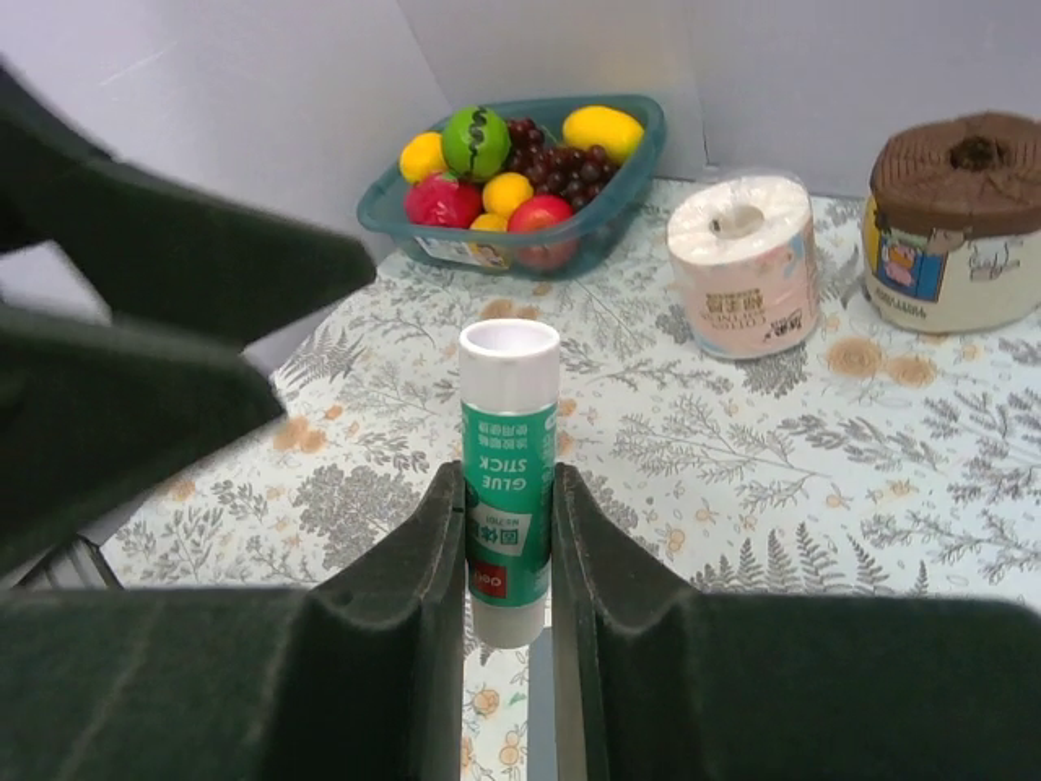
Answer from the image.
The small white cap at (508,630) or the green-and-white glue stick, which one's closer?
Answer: The green-and-white glue stick.
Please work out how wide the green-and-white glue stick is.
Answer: 17 millimetres.
